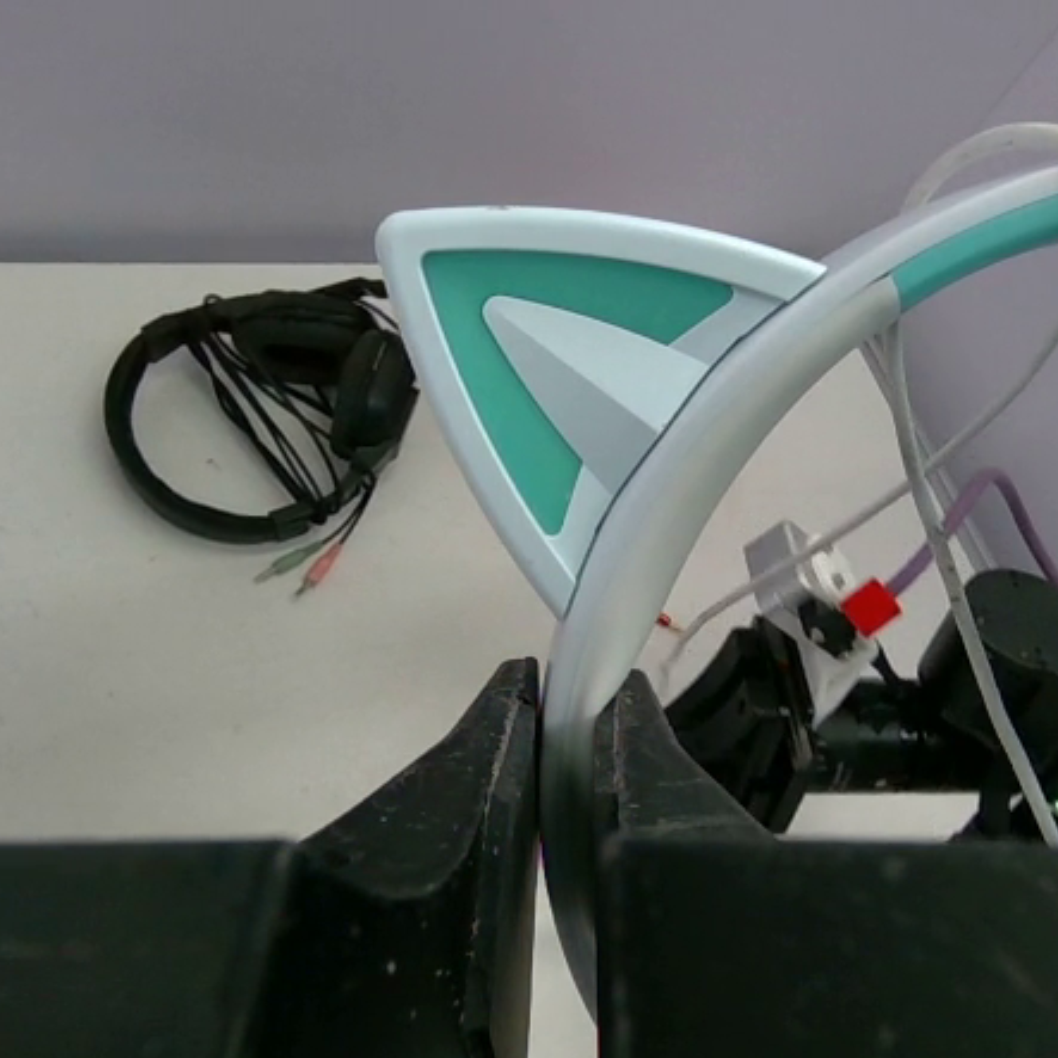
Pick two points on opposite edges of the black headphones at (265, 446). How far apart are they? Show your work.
True size ≈ 16.2 cm
Edges: (245, 297), (278, 540)
Size in pixels = sqrt((278 - 245)^2 + (540 - 297)^2) = 245 px
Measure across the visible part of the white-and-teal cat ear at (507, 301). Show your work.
True size ≈ 4.2 cm
Edges: (393, 215), (667, 423)
Size in pixels = sqrt((667 - 393)^2 + (423 - 215)^2) = 344 px
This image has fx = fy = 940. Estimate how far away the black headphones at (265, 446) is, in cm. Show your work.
Depth = focal length * true size / size in pixels = 940 * 16.2 / 245 = 62.2 cm
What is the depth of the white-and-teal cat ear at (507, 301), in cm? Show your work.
Depth = focal length * true size / size in pixels = 940 * 4.2 / 344 = 11.5 cm
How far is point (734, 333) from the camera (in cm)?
11.4
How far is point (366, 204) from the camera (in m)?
0.685
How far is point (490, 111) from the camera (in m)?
0.646
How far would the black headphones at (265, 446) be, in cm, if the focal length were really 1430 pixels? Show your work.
Depth = focal length * true size / size in pixels = 1430 * 16.2 / 245 = 94.6 cm
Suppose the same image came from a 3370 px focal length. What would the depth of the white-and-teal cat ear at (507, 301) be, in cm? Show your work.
Depth = focal length * true size / size in pixels = 3370 * 4.2 / 344 = 41.1 cm
